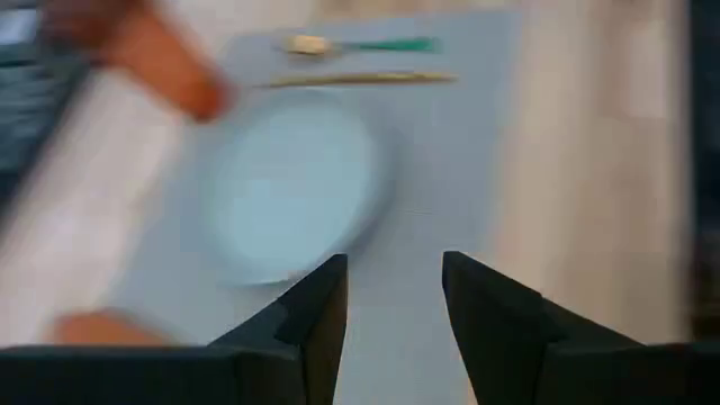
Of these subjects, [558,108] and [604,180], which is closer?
[604,180]

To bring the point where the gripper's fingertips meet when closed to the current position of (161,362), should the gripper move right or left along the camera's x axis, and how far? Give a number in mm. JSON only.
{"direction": "left", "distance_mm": 29}

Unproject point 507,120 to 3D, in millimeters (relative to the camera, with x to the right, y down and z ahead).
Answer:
(124, -73, 311)

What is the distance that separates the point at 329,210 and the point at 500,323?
0.258 meters

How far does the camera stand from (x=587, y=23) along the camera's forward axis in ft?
1.071

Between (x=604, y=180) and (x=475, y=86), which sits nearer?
(x=604, y=180)

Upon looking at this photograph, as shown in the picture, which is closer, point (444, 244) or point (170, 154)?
point (444, 244)

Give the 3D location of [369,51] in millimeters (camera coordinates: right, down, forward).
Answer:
(7, -168, 393)

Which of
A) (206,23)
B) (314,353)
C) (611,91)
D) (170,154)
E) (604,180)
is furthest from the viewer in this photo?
(206,23)

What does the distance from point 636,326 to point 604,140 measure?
0.139m

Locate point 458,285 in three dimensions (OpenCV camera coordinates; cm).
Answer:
(2.4, 2.0, 9.0)

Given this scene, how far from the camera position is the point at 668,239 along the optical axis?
242 mm

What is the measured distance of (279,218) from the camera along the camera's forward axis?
1.099 feet

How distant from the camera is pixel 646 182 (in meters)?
0.259

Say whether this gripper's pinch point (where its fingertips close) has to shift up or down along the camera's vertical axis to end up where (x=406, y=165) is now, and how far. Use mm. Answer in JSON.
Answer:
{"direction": "up", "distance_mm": 55}

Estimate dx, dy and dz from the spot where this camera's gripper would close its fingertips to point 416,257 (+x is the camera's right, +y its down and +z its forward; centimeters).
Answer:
(3.2, 2.1, 17.9)

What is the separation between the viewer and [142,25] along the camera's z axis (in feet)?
1.136

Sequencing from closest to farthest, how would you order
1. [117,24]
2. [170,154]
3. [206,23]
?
[117,24] → [170,154] → [206,23]

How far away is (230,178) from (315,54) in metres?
0.170

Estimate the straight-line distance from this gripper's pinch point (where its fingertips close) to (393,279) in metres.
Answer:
0.182

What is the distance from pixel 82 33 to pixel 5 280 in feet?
1.037

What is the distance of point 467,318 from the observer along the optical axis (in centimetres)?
8.6

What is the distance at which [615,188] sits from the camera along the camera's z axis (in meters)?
0.264

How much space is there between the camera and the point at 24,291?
41.1cm

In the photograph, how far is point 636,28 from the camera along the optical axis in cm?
31.0

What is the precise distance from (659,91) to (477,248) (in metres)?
0.190

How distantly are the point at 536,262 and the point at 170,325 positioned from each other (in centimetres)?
31.7
